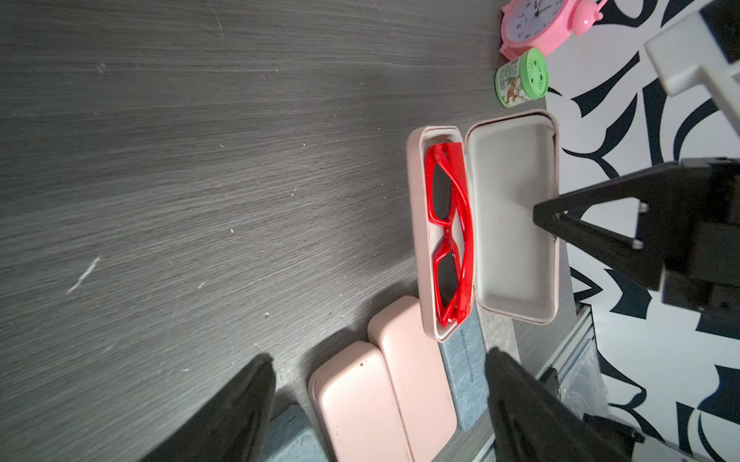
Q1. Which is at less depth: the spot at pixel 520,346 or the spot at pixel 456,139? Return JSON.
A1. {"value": "spot at pixel 456,139"}

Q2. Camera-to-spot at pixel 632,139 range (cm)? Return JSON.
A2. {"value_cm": 48.6}

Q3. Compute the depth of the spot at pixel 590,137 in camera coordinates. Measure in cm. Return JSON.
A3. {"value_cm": 53.5}

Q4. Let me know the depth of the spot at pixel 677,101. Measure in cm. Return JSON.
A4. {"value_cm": 43.1}

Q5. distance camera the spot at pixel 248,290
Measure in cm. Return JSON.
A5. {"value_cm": 21.1}

